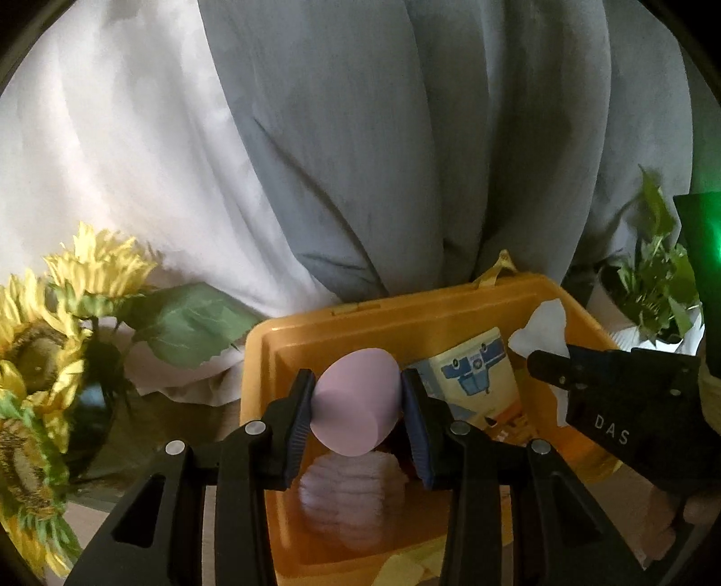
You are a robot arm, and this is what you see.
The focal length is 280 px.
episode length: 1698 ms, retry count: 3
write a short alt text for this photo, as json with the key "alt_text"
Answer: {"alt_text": "a black gripper holds a smooth pinkish-lilac rounded object over an orange bin, with sunflowers on the left and a grey curtain behind"}
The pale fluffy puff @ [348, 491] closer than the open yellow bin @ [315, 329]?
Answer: Yes
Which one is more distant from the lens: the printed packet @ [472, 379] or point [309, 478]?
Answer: The printed packet @ [472, 379]
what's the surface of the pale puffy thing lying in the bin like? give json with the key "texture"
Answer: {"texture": "soft and fluffy, with ridges"}
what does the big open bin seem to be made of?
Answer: it looks like it's made of plastic.
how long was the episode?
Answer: 1698 ms
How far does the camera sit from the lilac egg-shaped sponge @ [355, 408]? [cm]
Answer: Roughly 9.9 centimetres
